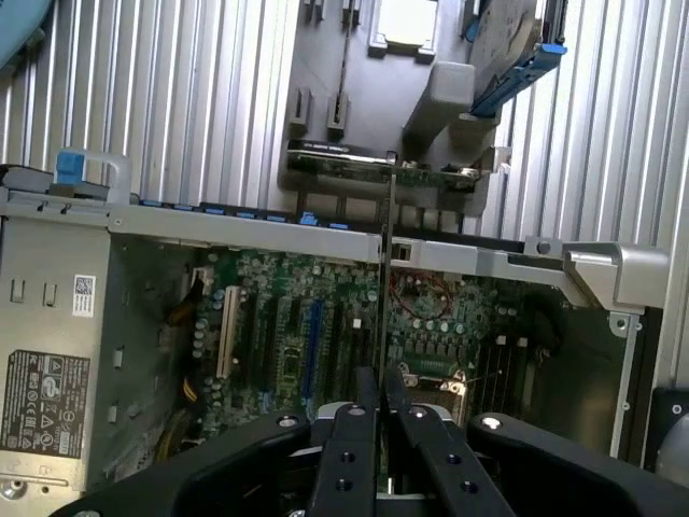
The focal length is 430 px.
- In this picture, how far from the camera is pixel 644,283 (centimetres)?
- About 25.4 centimetres.
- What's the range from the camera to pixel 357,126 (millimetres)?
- About 413 millimetres.
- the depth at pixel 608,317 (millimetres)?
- About 262 millimetres.
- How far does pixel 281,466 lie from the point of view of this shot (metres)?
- About 0.098 metres.
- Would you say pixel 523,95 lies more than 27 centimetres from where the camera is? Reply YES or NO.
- YES.
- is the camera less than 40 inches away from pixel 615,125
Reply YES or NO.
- YES.
